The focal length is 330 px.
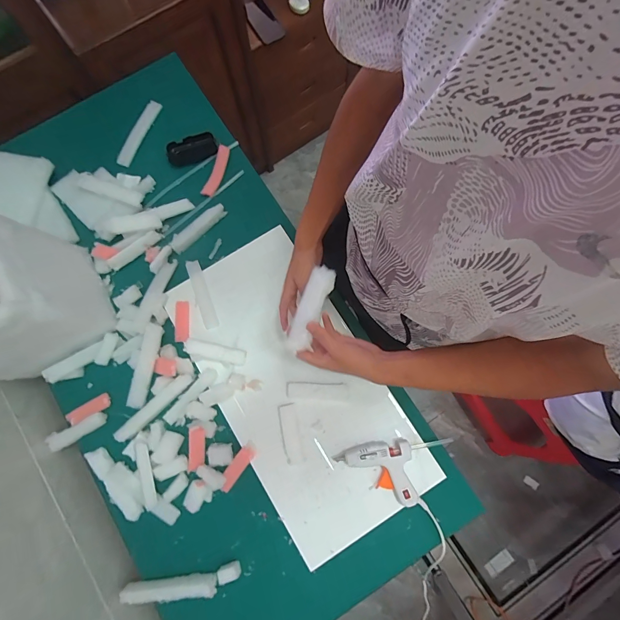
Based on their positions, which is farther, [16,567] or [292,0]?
[292,0]

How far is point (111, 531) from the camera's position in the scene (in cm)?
64.9

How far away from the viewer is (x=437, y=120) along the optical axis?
9.05 inches

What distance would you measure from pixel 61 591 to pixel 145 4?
1.33 metres

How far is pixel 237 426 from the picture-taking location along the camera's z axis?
64.0 cm

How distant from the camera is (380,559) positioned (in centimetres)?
60.3

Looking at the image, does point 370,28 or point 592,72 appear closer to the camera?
point 592,72

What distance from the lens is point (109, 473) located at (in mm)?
631

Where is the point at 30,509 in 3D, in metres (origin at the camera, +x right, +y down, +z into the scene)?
(-0.483, 0.345, 0.576)

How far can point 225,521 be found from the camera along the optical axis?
629 mm

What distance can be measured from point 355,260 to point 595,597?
1.58 meters

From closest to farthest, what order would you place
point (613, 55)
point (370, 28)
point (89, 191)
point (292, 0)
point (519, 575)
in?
1. point (613, 55)
2. point (370, 28)
3. point (89, 191)
4. point (292, 0)
5. point (519, 575)

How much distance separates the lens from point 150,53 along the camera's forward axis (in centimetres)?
87.3

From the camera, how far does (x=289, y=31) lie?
3.470 ft

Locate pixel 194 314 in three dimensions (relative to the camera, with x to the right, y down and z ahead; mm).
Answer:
(-246, 9, 710)

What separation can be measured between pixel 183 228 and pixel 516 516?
1.69 m

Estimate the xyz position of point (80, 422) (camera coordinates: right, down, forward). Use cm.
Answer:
(-44.2, 21.8, 64.5)

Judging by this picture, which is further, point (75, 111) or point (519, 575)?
point (519, 575)

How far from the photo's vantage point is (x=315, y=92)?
130.0 cm

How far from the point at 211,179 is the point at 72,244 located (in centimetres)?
32.0

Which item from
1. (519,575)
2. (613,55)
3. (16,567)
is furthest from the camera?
(519,575)

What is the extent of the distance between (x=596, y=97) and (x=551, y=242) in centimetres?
8.3

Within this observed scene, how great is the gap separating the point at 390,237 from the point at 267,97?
107.2cm
